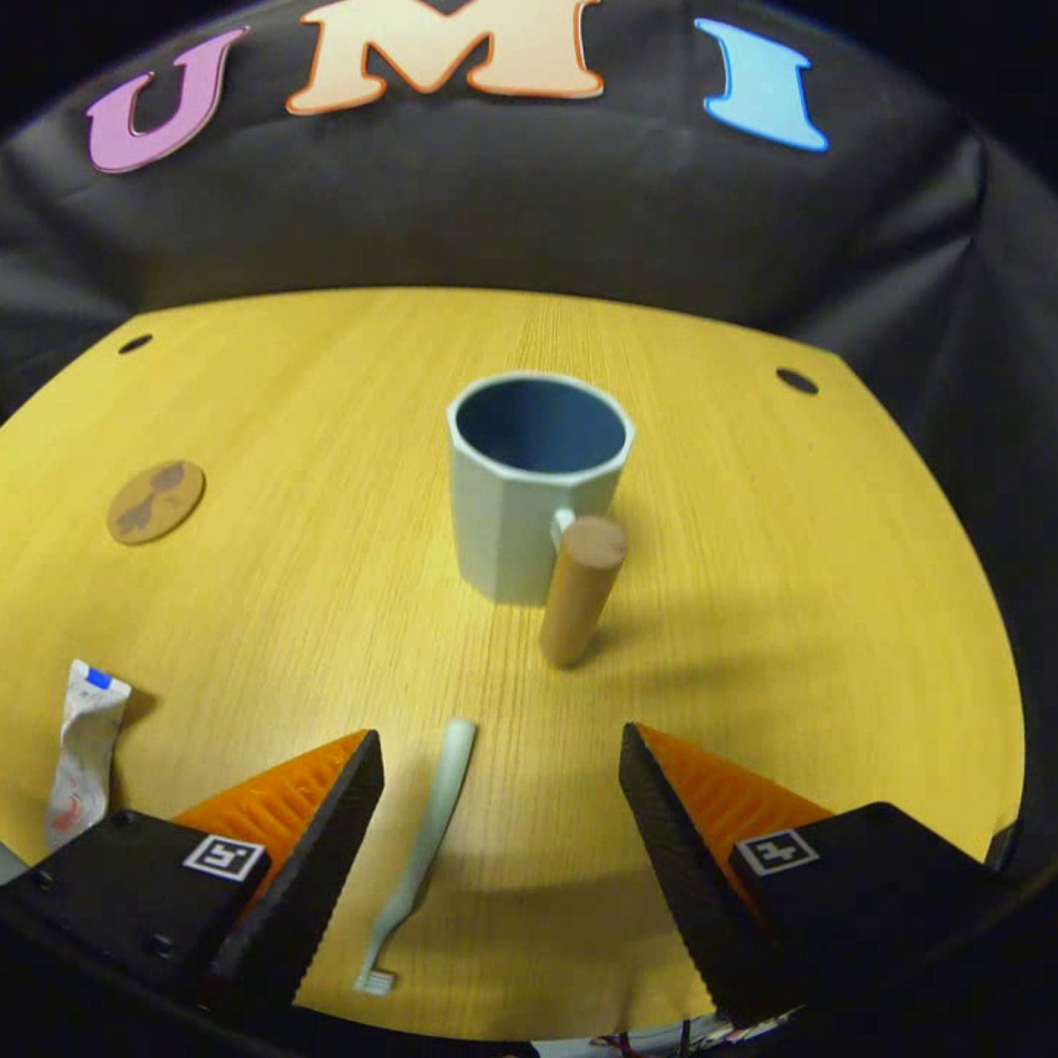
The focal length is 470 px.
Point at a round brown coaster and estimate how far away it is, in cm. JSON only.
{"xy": [157, 500], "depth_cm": 27.9}
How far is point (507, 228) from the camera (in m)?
0.455
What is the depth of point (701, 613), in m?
0.249
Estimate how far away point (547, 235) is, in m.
0.461
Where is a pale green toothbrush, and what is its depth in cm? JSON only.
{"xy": [419, 853], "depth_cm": 15.7}
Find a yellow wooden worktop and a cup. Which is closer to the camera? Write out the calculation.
Yellow wooden worktop: at (297, 588), depth ≈ 24.8 cm
Cup: at (534, 485), depth ≈ 17.3 cm
Compare the depths: 17.3 < 24.8
Answer: cup
